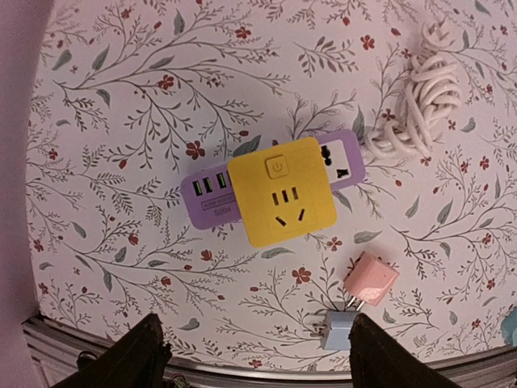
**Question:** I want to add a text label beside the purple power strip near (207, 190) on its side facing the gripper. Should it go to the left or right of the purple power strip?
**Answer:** right

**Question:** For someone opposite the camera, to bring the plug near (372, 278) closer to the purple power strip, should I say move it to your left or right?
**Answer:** right

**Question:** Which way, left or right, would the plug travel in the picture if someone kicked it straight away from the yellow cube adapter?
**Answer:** right

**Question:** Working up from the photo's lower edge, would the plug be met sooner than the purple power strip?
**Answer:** yes

